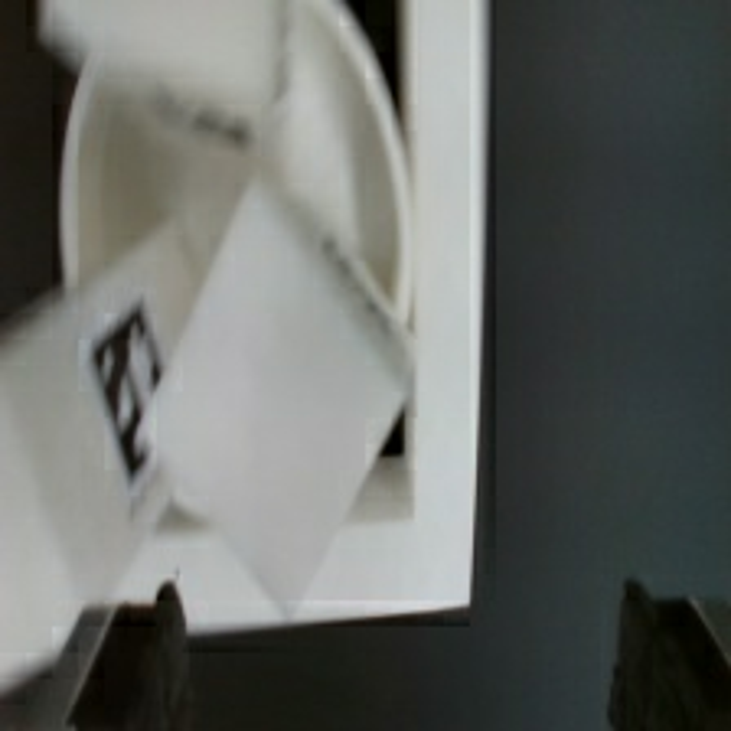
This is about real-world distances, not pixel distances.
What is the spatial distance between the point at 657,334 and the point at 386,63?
11.8 cm

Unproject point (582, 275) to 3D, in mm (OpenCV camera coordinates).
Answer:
(78, -17, 190)

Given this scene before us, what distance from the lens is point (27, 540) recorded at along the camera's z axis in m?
0.095

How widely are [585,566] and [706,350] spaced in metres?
0.066

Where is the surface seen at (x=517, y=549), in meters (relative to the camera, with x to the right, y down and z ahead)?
(0.059, 0.043, 0.208)

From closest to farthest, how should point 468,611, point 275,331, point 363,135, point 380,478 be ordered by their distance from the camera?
1. point 275,331
2. point 363,135
3. point 380,478
4. point 468,611

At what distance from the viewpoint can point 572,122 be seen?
181mm

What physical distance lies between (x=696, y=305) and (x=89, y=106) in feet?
0.692

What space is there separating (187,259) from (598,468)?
0.520 feet

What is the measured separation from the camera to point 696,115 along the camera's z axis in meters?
0.183

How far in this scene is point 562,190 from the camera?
185 mm

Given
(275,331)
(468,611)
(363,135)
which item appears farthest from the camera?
(468,611)

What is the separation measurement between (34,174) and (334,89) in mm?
103

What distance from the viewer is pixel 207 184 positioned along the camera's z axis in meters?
0.167

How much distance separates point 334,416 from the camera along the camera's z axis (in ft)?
0.311

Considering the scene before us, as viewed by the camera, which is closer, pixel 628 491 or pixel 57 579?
pixel 57 579

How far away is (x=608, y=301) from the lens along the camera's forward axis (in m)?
0.193

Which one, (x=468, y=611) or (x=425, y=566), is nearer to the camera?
(x=425, y=566)

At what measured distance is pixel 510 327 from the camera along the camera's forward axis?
192 mm

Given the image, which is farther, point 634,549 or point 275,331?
point 634,549

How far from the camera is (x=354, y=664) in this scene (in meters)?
0.212

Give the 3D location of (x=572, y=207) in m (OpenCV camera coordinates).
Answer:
(0.073, -0.031, 0.186)
